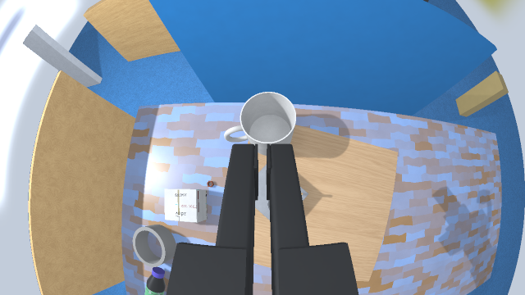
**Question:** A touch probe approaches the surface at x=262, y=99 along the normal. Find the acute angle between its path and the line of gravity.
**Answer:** 90 deg

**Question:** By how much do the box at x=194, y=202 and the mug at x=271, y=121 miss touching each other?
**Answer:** 10.8 cm

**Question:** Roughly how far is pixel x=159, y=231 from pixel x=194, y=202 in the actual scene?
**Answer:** 12.1 cm

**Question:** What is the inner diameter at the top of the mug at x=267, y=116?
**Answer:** 8.8 cm

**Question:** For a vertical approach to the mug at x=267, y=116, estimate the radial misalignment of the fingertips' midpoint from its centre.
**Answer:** 10.5 cm

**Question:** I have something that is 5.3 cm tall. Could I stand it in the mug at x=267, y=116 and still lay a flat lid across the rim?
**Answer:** Yes

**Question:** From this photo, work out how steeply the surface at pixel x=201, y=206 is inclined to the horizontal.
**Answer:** 90 deg

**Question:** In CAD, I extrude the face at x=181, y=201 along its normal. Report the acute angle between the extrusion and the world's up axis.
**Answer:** 0 deg

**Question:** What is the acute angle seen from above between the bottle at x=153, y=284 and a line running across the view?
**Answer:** 72 deg

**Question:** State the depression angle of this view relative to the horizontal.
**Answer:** 76 deg

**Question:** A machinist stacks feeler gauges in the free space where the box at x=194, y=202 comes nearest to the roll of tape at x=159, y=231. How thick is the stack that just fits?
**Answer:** 4.1 cm

